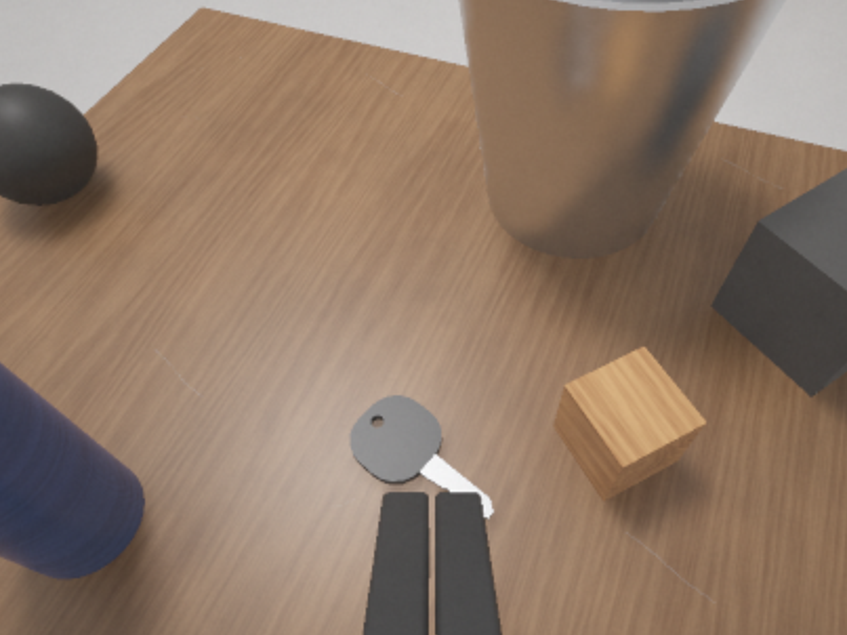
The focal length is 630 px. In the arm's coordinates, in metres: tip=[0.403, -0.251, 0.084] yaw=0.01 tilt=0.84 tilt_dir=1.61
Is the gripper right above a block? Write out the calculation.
Block: pixel (625, 421)
Where the gripper would land, going straight down: (440, 583)
Error right in the image ≈ 0.047 m
Error up in the image ≈ 0.033 m
Image right, in the arm's axes = (cos(yaw), sin(yaw)) = (cos(0.01), sin(0.01)) = (1.000, 0.010)
Image up, in the arm's axes = (-sin(yaw), cos(yaw)) = (-0.010, 1.000)
Move = error right · image right + error up · image up = 0.047 · (1.000, 0.010) + 0.033 · (-0.010, 1.000) = (0.047, 0.033) m
Goal = tip + move = (0.403, -0.251) + (0.047, 0.033) = (0.450, -0.218) m
Distance to move = √(0.047² + 0.033²) = 0.057 m
Lined up (within 0.02 m)? 0.057 ≥ 0.02, so no
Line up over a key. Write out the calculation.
Key: pixel (406, 446)
Where the gripper would land, going straight down: (440, 583)
Error right in the image ≈ -0.010 m
Error up in the image ≈ 0.036 m
Image right, in the arm's axes = (cos(yaw), sin(yaw)) = (cos(0.01), sin(0.01)) = (1.000, 0.010)
Image up, in the arm's axes = (-sin(yaw), cos(yaw)) = (-0.010, 1.000)
Move = error right · image right + error up · image up = -0.010 · (1.000, 0.010) + 0.036 · (-0.010, 1.000) = (-0.010, 0.036) m
Goal = tip + move = (0.403, -0.251) + (-0.010, 0.036) = (0.393, -0.215) m
Distance to move = √((-0.010)² + 0.036²) = 0.037 m
Lined up before moving (within 0.02 m)? 0.037 ≥ 0.02, so no
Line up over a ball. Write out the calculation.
Ball: pixel (28, 144)
Where the gripper would land, going straight down: (440, 583)
Error right in the image ≈ -0.137 m
Error up in the image ≈ 0.135 m
Image right, in the arm's axes = (cos(yaw), sin(yaw)) = (cos(0.01), sin(0.01)) = (1.000, 0.010)
Image up, in the arm's axes = (-sin(yaw), cos(yaw)) = (-0.010, 1.000)
Move = error right · image right + error up · image up = -0.137 · (1.000, 0.010) + 0.135 · (-0.010, 1.000) = (-0.138, 0.134) m
Goal = tip + move = (0.403, -0.251) + (-0.138, 0.134) = (0.265, -0.117) m
Distance to move = √((-0.138)² + 0.134²) = 0.192 m
Lined up before moving (within 0.02 m)? 0.192 ≥ 0.02, so no
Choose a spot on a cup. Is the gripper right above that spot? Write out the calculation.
Cup: pixel (606, 76)
Where the gripper would land, going straight down: (440, 583)
Error right in the image ≈ 0.043 m
Error up in the image ≈ 0.096 m
Image right, in the arm's axes = (cos(yaw), sin(yaw)) = (cos(0.01), sin(0.01)) = (1.000, 0.010)
Image up, in the arm's axes = (-sin(yaw), cos(yaw)) = (-0.010, 1.000)
Move = error right · image right + error up · image up = 0.043 · (1.000, 0.010) + 0.096 · (-0.010, 1.000) = (0.042, 0.096) m
Goal = tip + move = (0.403, -0.251) + (0.042, 0.096) = (0.445, -0.155) m
Distance to move = √(0.042² + 0.096²) = 0.105 m
Lined up (within 0.02 m)? 0.105 ≥ 0.02, so no
